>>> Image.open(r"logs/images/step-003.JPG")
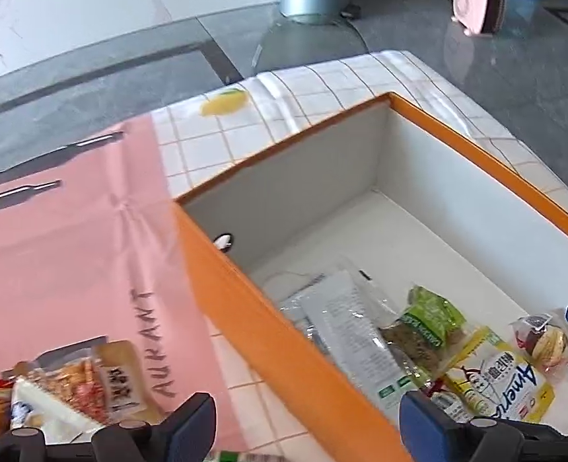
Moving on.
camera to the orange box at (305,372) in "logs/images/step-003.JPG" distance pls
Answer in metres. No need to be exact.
roughly 0.26 meters
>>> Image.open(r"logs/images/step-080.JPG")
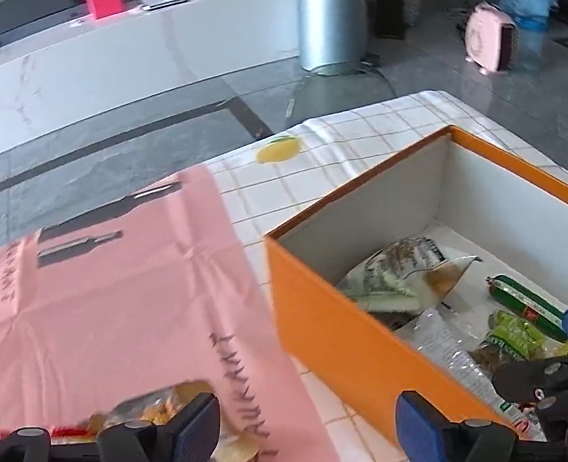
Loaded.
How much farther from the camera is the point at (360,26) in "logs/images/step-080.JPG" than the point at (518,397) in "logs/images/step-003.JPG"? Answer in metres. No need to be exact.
1.26 meters
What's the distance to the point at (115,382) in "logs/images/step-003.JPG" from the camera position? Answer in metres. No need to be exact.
roughly 0.33 meters
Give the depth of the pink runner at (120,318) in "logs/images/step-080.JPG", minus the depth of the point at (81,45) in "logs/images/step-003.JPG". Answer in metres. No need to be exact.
-1.07 meters
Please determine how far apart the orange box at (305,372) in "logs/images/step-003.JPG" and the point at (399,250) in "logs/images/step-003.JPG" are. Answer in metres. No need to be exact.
roughly 0.19 meters
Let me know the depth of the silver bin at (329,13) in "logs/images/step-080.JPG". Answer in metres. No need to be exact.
roughly 1.51 meters
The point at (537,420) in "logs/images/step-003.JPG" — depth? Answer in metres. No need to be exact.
roughly 0.31 meters
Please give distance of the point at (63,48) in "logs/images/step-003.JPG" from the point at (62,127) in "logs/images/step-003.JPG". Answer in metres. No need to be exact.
roughly 0.44 meters
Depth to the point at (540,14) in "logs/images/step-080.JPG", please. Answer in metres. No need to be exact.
roughly 1.99 meters
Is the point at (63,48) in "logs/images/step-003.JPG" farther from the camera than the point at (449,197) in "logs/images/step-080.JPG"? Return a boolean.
true
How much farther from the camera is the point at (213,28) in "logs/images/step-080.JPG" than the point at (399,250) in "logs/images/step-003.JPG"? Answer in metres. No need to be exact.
1.16 meters
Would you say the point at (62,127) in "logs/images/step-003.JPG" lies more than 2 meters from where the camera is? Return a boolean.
false
